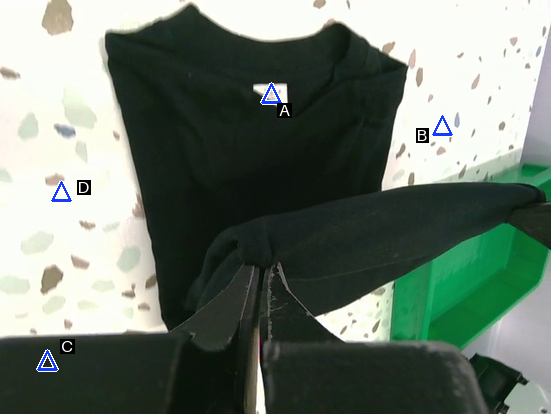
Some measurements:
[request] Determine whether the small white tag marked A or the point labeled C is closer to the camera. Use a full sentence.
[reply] Of the small white tag marked A and the point labeled C, nearest the camera position is the point labeled C.
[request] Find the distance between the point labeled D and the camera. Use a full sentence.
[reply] Judging by eye, the point labeled D is 8.4 inches from the camera.
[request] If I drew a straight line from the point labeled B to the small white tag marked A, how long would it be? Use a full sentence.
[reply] The straight-line distance between the point labeled B and the small white tag marked A is 9.9 inches.
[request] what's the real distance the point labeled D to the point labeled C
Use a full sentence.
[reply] The point labeled D and the point labeled C sit about 8.5 inches from each other.
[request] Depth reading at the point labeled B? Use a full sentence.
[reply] The camera sees the point labeled B at a depth of 16.3 inches.
